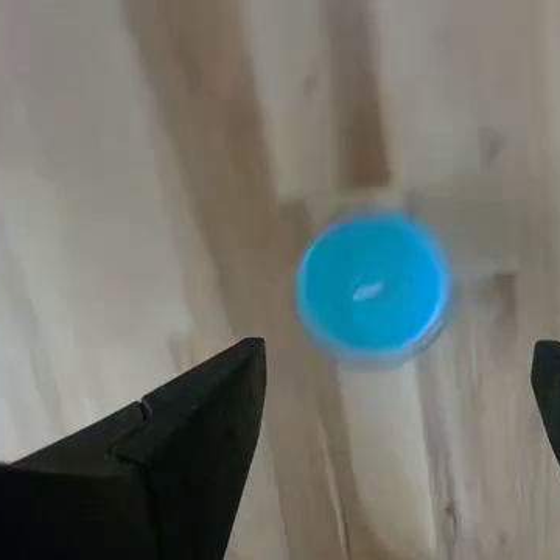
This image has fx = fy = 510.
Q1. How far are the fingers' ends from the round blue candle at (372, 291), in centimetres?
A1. 6.3 cm

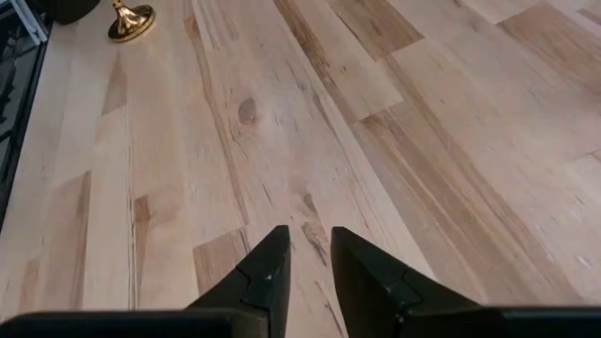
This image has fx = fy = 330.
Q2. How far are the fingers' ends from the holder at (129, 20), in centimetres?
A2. 43.5 cm

